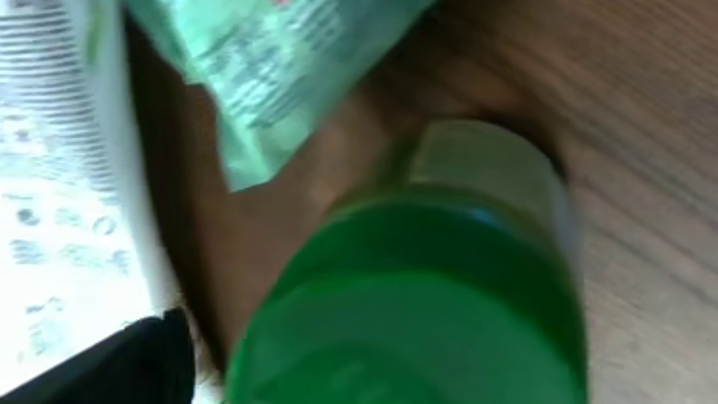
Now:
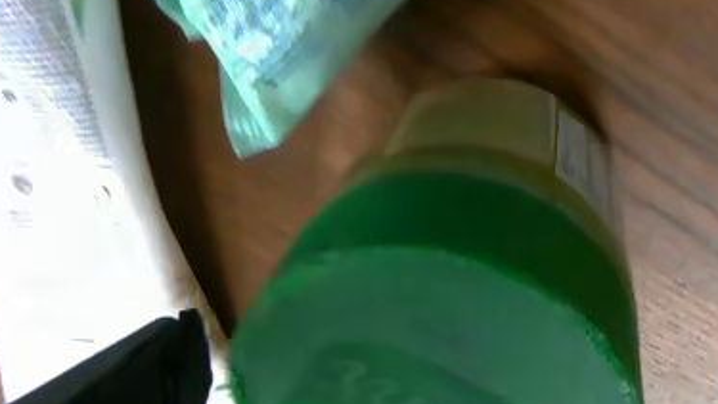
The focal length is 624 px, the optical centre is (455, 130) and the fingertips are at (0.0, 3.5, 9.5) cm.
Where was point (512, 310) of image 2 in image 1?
[482, 327]
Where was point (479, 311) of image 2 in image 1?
[451, 322]
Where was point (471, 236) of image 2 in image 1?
[445, 258]
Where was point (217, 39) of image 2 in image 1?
[215, 84]
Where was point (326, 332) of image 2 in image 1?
[318, 339]
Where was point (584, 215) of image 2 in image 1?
[543, 240]
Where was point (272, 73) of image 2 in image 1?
[267, 115]
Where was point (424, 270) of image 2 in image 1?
[407, 289]
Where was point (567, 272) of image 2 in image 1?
[533, 295]
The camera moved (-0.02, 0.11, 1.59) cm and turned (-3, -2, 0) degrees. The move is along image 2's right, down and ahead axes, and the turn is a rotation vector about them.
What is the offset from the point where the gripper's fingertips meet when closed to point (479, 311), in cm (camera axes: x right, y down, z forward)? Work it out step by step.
In image 1: (451, 322)
Lens distortion: small
Without the rotation = (451, 322) rotated by (3, 2, 0) degrees = (473, 287)
Shift in y = 287 - 311 = -24 px
Pixels from centre = 287 - 130 = 157 px
Depth = (focal length × move down - pixels from centre × move ahead) / shift = (624 × 0.11 - 157 × 1.59) / (-24) = (68.64 - 249.63) / (-24) = -180.99 / (-24) = 7.5 cm
Right of the camera = (x - centre x) × depth / focal length = (479 - 455) × 7.5 / 624 = 0.3 cm
Down from the camera = (y - centre y) × depth / focal length = (311 - 130) × 7.5 / 624 = 2.2 cm
Offset = (right, down, depth) - fingertips = (0.3, 2.2, 7.5) - (0.0, 3.5, 9.5) = (0.3, -1.3, -2.0) cm
Would closing now pinch that exact spot? no
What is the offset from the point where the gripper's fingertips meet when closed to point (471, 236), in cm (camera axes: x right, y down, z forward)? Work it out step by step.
In image 1: (445, 258)
Lens distortion: small, but the point shifts too little to triangulate reliably
Depth ≈ 8.5 cm
Right of the camera = (x - centre x) × depth / focal length = (471 - 455) × 8.5 / 624 = 0.2 cm
Down from the camera = (y - centre y) × depth / focal length = (236 - 130) × 8.5 / 624 = 1.4 cm
Offset = (right, down, depth) - fingertips = (0.2, 1.4, 8.5) - (0.0, 3.5, 9.5) = (0.2, -2.1, -1.0) cm
Would closing now pinch that exact spot? no
